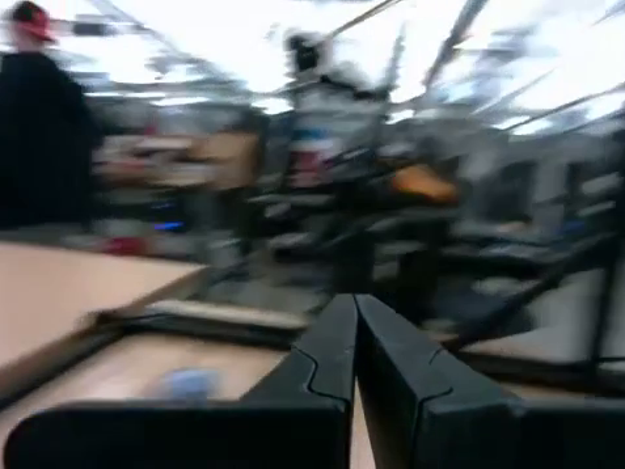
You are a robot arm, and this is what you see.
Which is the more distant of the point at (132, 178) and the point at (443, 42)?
point at (443, 42)
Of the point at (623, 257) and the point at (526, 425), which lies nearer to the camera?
point at (526, 425)
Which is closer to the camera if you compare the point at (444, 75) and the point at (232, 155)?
point at (232, 155)
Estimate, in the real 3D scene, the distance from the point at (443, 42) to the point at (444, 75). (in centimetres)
25
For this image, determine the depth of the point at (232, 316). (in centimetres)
77
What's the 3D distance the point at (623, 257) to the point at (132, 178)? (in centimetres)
250
